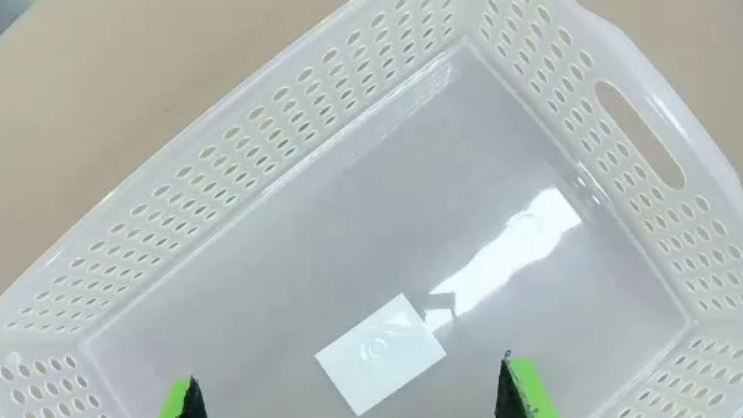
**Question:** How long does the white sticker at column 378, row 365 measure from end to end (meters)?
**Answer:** Around 0.050 meters, longest side.

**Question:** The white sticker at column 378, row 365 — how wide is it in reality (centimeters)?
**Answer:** I'd put it at 3.5 centimeters.

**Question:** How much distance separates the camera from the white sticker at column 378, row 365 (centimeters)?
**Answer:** About 23.8 centimeters.

